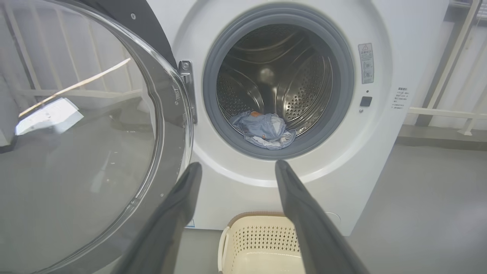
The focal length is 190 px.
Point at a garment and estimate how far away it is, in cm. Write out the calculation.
Location: (261, 126)
Edges: (234, 127), (295, 134)
Apparent size = sqrt((295 - 234)^2 + (134 - 127)^2) = 61 px
Physical size: about 18.3 cm
Depth = focal length * physical size / apparent size = 190 * 18.3 / 61 = 57.0 cm
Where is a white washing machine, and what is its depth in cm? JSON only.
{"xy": [281, 63], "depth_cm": 72.7}
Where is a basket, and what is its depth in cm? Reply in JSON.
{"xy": [259, 246], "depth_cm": 58.9}
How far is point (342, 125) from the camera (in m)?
0.46
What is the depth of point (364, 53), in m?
0.38
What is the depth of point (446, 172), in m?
1.04
